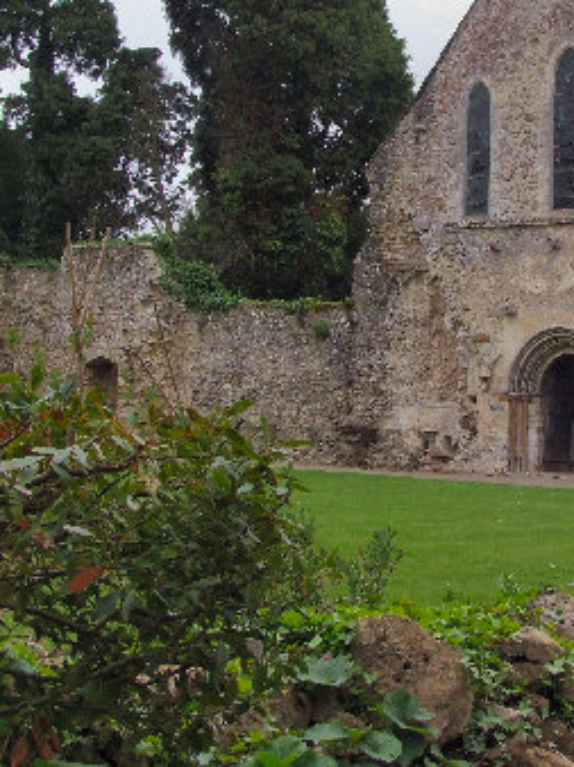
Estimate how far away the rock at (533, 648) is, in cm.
814.1
